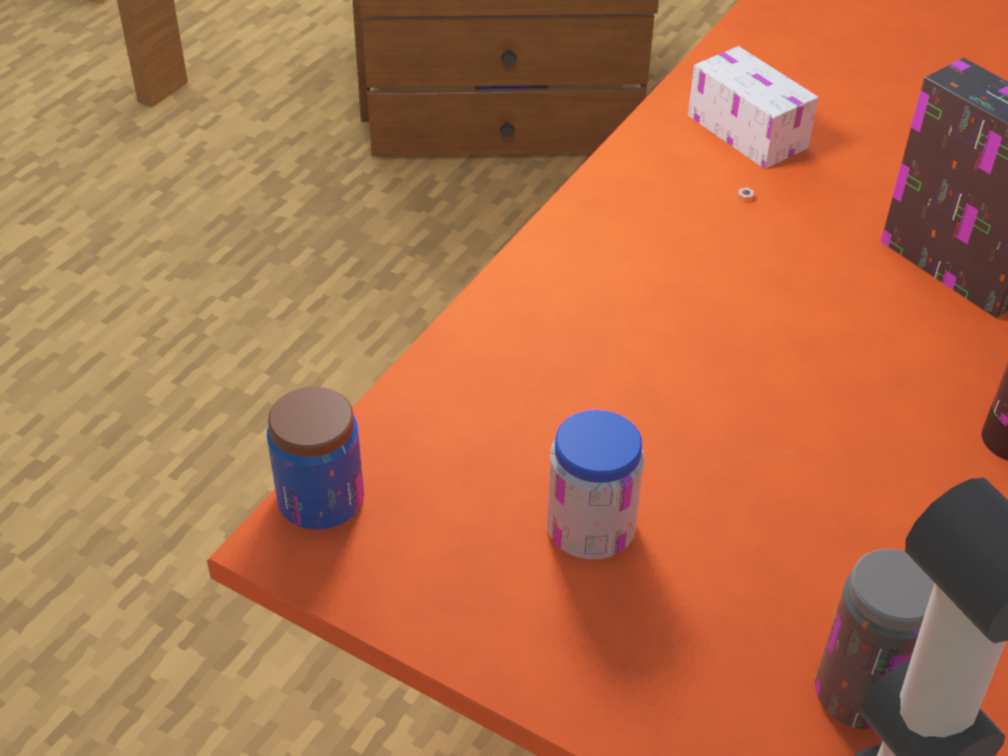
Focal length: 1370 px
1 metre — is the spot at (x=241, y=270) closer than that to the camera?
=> nope
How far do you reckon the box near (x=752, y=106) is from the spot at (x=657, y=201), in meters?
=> 0.16
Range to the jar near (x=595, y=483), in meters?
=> 1.14
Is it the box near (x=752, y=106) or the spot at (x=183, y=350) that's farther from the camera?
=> spot at (x=183, y=350)
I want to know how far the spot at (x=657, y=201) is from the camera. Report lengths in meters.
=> 1.58
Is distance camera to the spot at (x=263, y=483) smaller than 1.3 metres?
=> nope
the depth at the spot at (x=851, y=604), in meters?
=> 1.02
